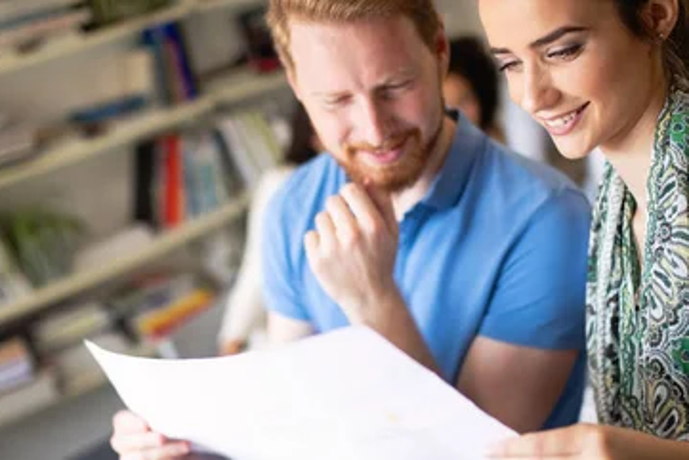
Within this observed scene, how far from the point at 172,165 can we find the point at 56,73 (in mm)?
488

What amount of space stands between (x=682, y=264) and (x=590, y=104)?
6.5 inches

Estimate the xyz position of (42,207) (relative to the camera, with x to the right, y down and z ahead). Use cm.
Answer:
(-101, -8, 301)

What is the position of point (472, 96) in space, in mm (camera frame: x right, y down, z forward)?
(309, -321, 2157)

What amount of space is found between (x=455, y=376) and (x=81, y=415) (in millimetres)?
2313

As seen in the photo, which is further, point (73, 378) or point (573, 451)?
point (73, 378)

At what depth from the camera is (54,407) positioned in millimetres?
3088

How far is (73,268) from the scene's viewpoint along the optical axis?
293 centimetres

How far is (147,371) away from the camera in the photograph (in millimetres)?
930

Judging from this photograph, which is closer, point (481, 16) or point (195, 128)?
point (481, 16)

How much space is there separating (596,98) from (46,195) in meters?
2.54

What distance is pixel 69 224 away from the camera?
2928mm

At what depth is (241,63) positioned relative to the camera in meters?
3.43

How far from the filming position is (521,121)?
2560 millimetres

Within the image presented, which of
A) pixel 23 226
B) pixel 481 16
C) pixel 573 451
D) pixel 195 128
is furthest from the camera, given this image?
pixel 195 128

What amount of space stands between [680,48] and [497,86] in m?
1.42

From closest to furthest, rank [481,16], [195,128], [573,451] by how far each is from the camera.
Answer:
[573,451], [481,16], [195,128]

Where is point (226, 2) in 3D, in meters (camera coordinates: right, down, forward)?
(-0.41, -0.79, 3.14)

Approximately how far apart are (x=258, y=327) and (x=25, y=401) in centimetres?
98

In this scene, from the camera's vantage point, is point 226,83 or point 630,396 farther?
point 226,83

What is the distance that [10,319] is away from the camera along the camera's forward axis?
2.86m

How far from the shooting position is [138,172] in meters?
3.16

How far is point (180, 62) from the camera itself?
10.2 ft
